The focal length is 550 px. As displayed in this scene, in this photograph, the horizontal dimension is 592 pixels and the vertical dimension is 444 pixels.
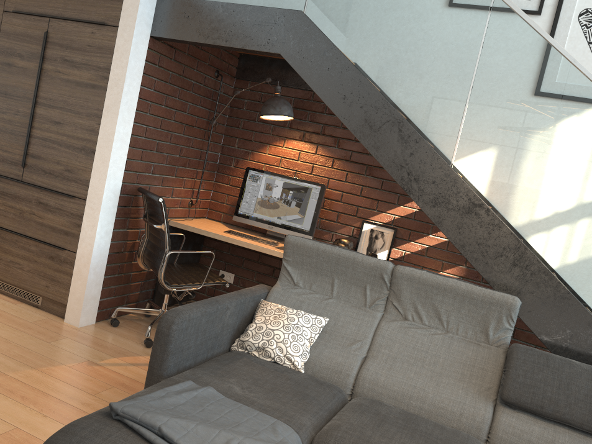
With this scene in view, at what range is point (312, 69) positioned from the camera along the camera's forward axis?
323cm

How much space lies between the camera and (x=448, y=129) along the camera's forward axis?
2.99 metres

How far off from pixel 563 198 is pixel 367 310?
115 cm

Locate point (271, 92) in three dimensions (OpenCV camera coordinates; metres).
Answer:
(-0.20, -1.09, 4.64)

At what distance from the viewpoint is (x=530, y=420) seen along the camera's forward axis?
2466mm

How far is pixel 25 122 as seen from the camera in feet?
12.7

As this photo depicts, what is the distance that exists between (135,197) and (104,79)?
83 centimetres

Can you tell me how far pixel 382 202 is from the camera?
4307mm

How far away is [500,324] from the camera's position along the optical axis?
9.01ft

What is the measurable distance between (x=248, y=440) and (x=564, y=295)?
180 cm

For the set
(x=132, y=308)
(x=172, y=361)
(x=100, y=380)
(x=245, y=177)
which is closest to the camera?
(x=172, y=361)

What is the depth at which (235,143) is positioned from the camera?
4.78m

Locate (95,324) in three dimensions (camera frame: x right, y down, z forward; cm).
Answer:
(-139, 71, 383)

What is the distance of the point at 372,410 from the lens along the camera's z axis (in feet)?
7.91

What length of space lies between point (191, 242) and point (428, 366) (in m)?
2.57

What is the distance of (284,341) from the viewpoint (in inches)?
107

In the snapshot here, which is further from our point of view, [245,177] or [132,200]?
[245,177]

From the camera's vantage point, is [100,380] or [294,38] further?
[294,38]

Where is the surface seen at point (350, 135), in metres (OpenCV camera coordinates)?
(0.43, -0.69, 4.39)

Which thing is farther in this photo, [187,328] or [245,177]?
[245,177]

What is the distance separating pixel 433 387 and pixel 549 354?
568 mm

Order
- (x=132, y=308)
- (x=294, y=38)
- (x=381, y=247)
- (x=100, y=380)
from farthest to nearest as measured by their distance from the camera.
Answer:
1. (x=381, y=247)
2. (x=132, y=308)
3. (x=294, y=38)
4. (x=100, y=380)

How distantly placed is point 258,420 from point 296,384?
488mm
